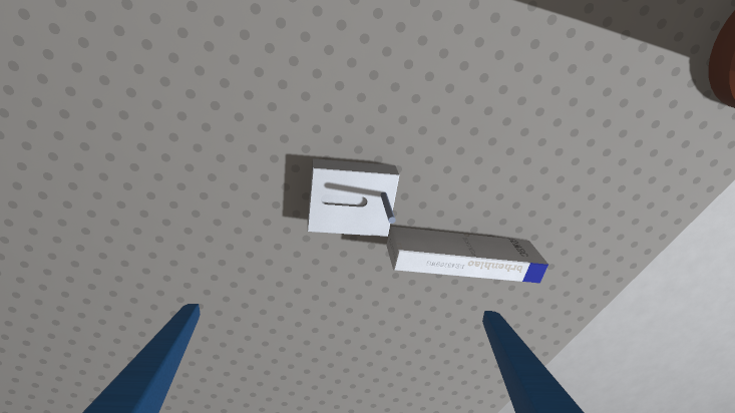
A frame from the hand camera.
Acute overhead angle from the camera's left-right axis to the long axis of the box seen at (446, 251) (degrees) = 11
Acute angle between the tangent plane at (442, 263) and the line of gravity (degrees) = 90
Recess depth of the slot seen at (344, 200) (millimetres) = 3
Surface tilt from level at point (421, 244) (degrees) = 90
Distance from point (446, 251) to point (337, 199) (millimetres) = 89
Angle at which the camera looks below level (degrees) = 61
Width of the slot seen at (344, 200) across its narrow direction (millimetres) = 8
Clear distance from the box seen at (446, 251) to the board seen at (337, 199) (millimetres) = 5
